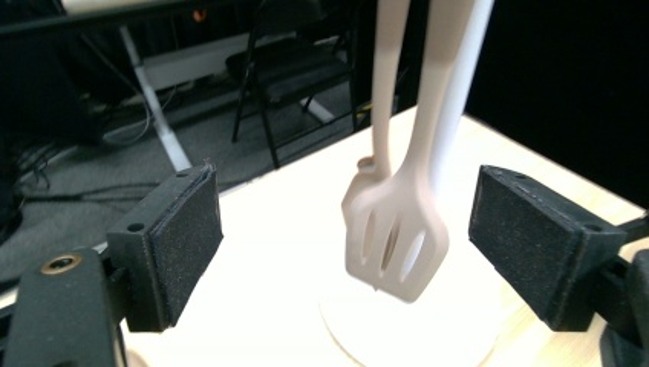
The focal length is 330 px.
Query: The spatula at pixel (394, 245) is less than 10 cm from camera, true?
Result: No.
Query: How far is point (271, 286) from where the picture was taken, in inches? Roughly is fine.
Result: 16 in.
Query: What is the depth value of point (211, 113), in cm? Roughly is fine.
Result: 184 cm.
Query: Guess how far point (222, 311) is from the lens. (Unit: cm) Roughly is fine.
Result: 38 cm.
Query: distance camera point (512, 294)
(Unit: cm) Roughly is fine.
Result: 39 cm.
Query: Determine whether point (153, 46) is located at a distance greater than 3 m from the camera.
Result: No.
